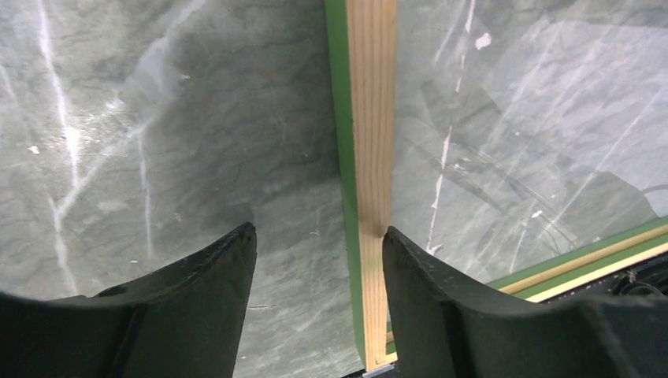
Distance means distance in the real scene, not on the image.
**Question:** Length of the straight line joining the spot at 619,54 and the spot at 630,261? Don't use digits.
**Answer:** Nine inches.

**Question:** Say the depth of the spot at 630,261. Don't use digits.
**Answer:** Twelve inches.

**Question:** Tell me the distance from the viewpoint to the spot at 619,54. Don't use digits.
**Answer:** Seven inches.

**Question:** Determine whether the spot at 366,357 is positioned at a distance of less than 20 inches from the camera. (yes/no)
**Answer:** Yes.

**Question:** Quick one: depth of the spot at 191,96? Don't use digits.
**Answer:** Four inches.

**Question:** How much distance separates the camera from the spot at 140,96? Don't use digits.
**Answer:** Four inches.

